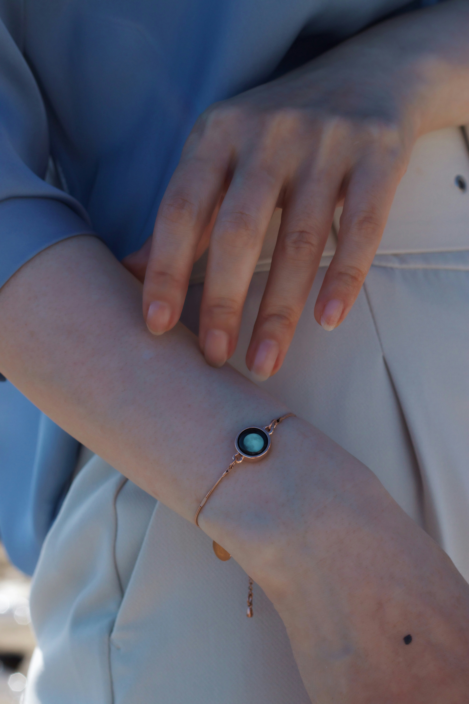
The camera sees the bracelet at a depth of 27 centimeters.
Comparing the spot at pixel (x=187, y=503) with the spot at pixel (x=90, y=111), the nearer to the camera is the spot at pixel (x=187, y=503).
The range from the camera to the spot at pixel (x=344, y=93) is 33 centimeters.
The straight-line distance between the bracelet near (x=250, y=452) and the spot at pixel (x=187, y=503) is 3 centimeters.
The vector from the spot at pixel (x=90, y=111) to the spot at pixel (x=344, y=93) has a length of 14 centimeters.
